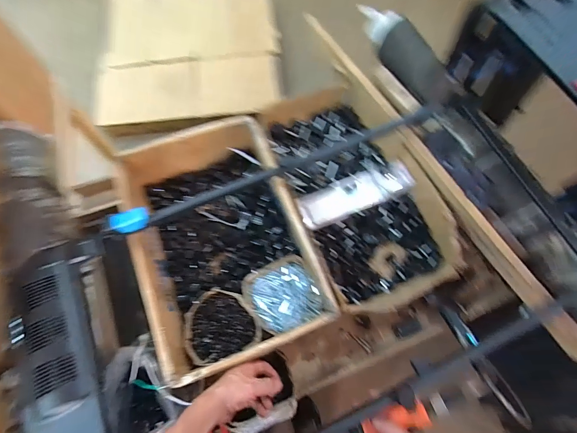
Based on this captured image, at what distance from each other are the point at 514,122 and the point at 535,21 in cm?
79.1

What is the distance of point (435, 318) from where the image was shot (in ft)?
2.555

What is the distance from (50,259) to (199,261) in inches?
12.21

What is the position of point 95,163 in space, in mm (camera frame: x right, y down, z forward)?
(-661, -180, 1060)

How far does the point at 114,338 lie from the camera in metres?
0.792

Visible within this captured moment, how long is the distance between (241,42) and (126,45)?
2.185 feet

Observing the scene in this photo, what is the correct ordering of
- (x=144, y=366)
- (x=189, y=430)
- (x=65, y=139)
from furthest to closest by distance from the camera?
1. (x=65, y=139)
2. (x=144, y=366)
3. (x=189, y=430)

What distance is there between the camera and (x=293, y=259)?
75.3cm

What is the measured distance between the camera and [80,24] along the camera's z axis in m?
1.902

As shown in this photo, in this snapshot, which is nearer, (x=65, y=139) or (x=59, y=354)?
(x=59, y=354)

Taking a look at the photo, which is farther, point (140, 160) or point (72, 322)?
point (140, 160)

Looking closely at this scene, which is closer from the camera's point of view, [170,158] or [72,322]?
[72,322]

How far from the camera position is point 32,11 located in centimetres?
178.0

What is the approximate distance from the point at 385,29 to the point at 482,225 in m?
0.626

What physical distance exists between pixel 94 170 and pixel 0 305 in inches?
23.20

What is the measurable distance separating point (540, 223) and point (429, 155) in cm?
26.9

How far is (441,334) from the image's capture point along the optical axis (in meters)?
0.770

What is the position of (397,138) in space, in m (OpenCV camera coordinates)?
(0.281, -0.201, 0.804)

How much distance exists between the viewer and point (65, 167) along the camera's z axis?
3.146 feet

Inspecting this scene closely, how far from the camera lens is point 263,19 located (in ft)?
6.100

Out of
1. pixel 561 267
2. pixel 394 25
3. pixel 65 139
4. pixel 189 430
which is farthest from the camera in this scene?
pixel 65 139

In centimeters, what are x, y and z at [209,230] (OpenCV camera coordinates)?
(-21.0, 3.8, 82.4)

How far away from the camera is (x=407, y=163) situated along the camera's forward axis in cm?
80.4
